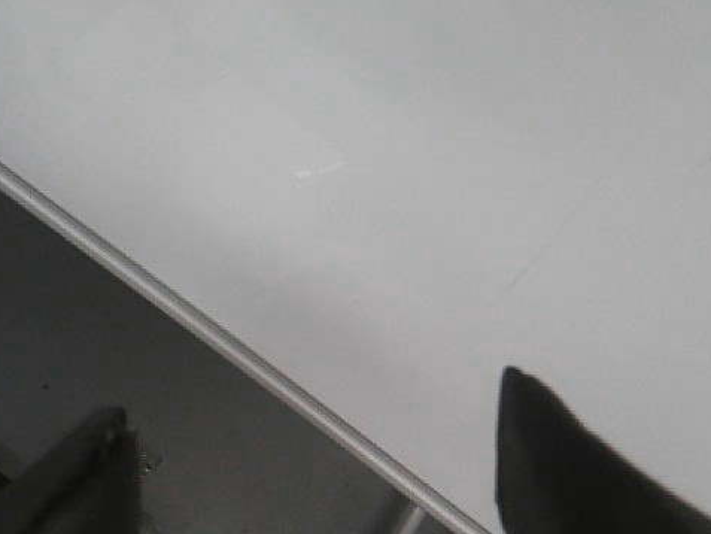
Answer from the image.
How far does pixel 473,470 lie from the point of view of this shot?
16.6 inches.
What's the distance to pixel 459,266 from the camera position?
13.9 inches.
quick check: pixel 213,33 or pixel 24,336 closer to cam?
Pixel 213,33.
